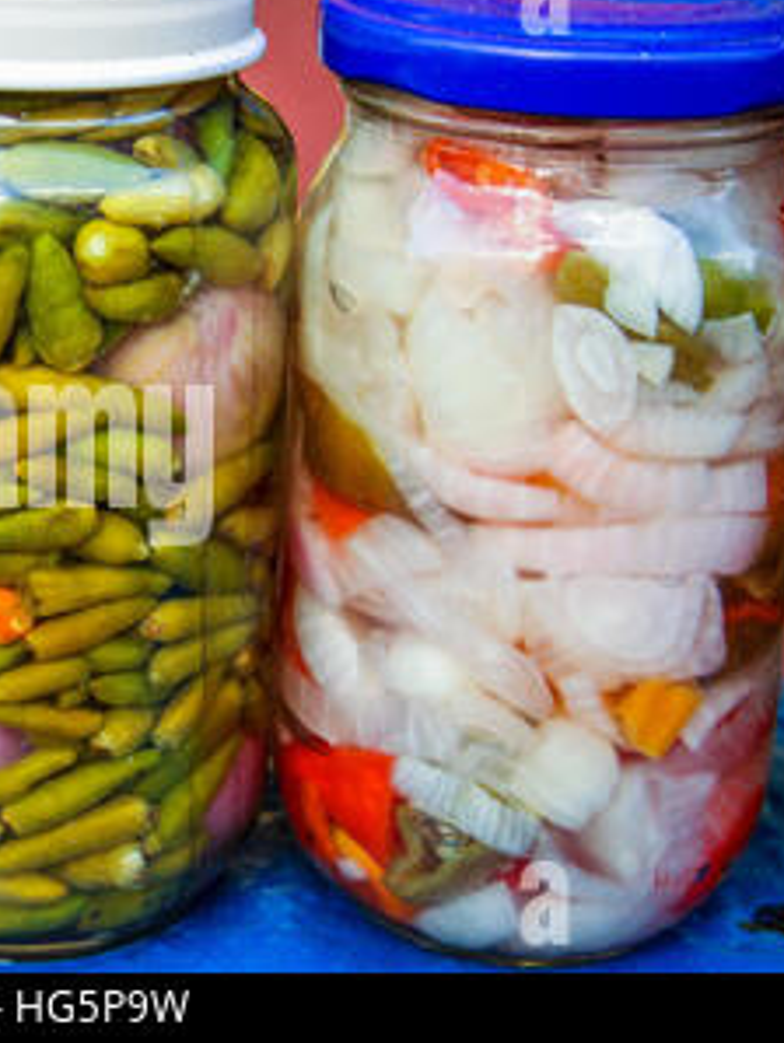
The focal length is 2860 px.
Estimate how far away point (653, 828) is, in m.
0.472
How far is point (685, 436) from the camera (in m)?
0.449
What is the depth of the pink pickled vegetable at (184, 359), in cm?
46.1
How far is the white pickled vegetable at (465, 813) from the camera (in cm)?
47.0
